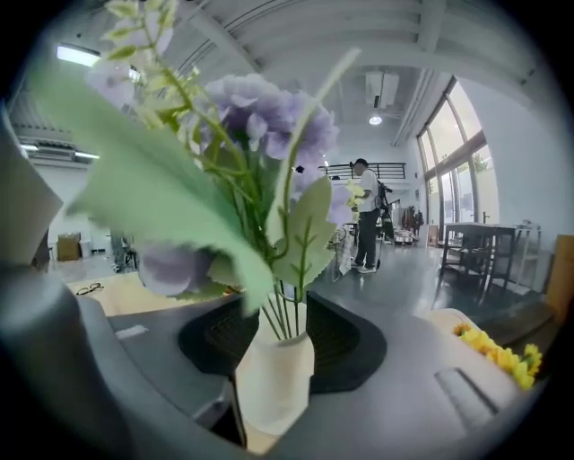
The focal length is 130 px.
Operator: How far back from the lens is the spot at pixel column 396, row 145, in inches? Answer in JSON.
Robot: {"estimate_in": 183.3}
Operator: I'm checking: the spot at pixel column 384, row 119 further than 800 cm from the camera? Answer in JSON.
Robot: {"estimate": false}
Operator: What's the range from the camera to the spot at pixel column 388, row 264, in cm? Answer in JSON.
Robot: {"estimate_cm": 211.2}
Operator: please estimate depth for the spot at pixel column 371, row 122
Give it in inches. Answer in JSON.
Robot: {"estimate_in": 160.8}
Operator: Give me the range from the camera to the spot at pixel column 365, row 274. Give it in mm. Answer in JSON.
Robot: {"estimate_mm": 1779}
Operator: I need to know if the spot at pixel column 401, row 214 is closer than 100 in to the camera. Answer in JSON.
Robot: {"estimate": false}
